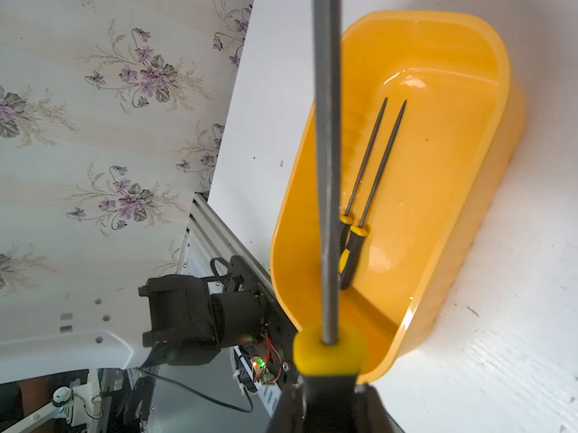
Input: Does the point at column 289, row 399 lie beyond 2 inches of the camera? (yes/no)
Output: Yes
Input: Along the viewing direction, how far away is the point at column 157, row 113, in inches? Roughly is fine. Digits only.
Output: 23
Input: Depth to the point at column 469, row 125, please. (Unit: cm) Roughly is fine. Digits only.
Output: 24
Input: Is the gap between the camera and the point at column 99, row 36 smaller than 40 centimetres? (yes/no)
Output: No
